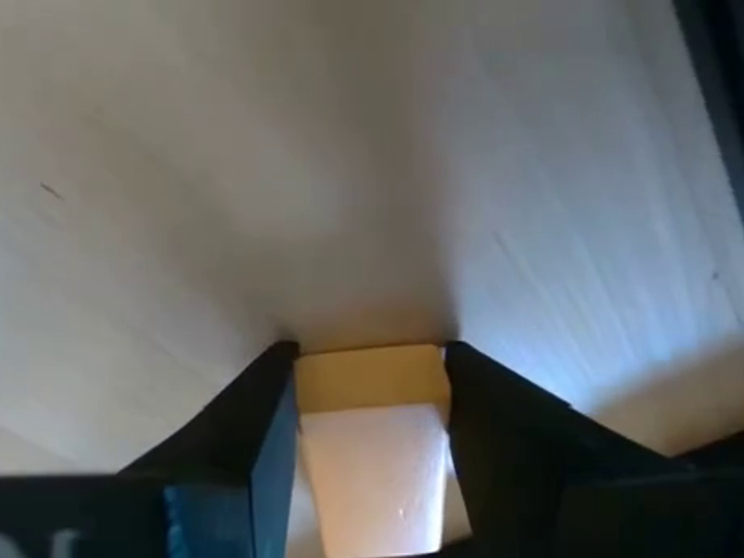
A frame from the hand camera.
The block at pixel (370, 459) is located 17 mm from the end effector's fingertips.
